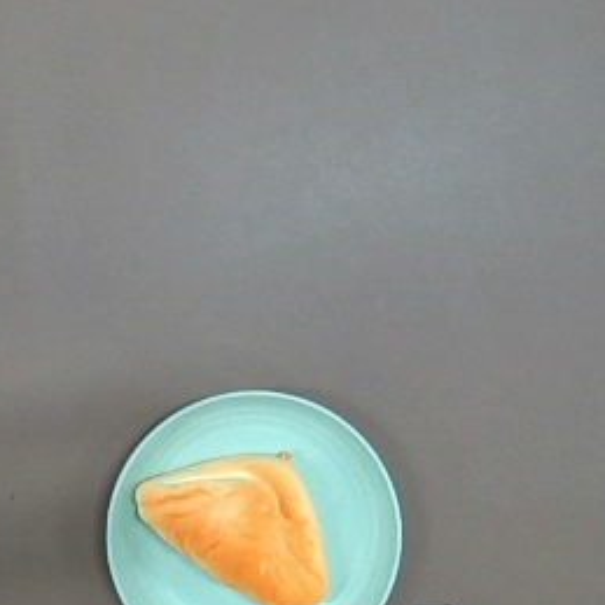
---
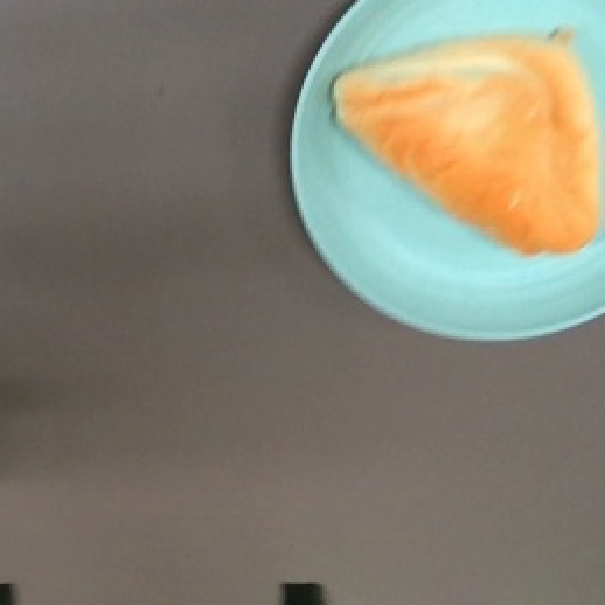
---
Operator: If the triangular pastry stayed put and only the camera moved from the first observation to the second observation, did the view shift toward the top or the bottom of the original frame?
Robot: The bottom.
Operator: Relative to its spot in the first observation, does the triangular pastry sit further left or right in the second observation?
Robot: Right.
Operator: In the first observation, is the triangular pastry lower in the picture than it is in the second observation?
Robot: Yes.
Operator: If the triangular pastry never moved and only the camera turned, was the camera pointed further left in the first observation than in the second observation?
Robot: No.
